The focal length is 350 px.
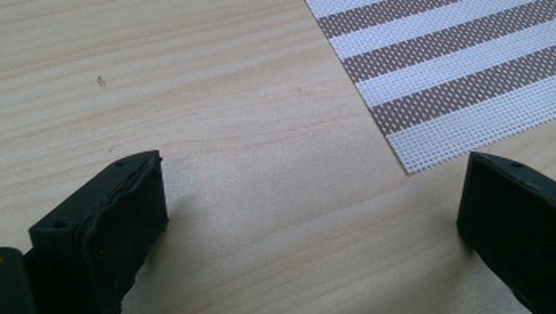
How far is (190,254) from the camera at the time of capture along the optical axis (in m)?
0.097

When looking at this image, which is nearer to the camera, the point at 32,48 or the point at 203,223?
the point at 203,223

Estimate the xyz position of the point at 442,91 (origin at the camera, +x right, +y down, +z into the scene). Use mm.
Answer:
(58, -23, 120)

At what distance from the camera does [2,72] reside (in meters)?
0.127

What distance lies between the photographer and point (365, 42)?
0.131 m

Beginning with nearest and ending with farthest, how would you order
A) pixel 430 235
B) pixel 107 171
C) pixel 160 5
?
pixel 107 171 < pixel 430 235 < pixel 160 5

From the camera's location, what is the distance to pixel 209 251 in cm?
9.7

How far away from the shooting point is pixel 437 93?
12.0 centimetres

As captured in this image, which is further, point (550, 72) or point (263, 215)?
point (550, 72)

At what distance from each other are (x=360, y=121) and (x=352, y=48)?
32 millimetres

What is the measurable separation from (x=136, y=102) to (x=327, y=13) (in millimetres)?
81

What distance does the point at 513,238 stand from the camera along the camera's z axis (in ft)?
0.219

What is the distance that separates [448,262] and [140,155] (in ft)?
0.284

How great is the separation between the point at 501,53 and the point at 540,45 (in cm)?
1.7

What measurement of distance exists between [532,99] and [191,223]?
122mm

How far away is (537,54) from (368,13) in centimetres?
6.5

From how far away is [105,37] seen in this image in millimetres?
134

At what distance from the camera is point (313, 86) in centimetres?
12.2

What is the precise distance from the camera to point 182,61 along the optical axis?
0.419 feet

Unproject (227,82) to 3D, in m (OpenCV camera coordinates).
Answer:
(-0.018, -0.027, 0.123)

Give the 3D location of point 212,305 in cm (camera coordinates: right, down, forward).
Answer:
(-1.7, 3.9, 9.1)

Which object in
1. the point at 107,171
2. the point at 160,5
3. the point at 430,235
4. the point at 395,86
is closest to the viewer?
the point at 107,171
